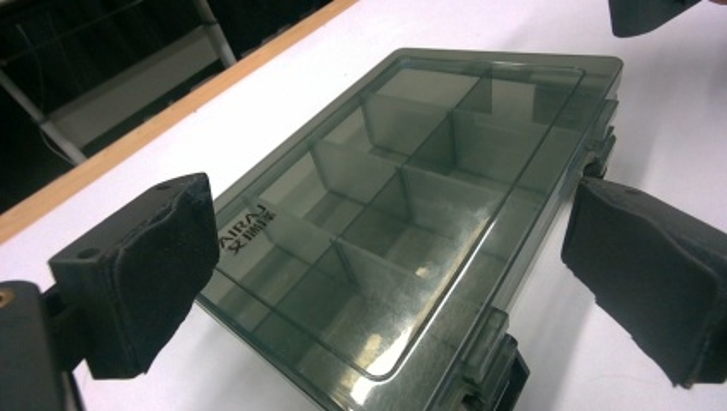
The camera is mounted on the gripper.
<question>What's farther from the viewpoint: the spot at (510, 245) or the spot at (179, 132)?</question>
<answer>the spot at (179, 132)</answer>
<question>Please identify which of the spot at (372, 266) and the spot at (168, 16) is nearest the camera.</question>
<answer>the spot at (372, 266)</answer>
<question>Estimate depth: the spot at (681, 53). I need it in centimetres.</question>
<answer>25.9 cm</answer>
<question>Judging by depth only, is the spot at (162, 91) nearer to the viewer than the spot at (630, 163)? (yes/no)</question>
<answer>no</answer>
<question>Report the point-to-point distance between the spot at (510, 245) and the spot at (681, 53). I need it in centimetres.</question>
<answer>25.1 cm</answer>
